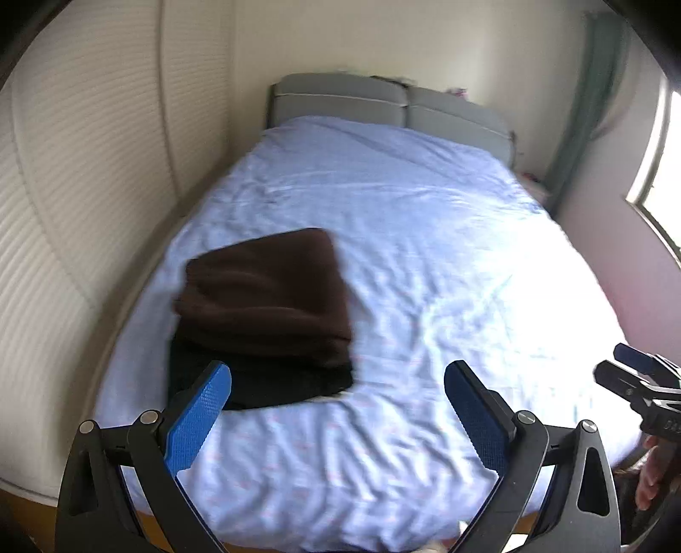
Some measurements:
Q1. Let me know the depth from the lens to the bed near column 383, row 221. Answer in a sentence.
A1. Its depth is about 2.6 feet.

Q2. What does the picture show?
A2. A bedroom with a bed covered in a light blue sheet, dark folded cloths lying on it, and gripper jaws in the foreground.

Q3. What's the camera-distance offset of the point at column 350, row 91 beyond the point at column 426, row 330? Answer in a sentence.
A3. My estimate is 3.1 feet.

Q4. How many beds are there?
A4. Just one

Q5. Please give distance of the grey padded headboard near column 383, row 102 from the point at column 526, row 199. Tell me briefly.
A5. Straight line: 3.8 feet.

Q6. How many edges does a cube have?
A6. Twelve edges

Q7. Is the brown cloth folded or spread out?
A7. The brown cloth is folded.

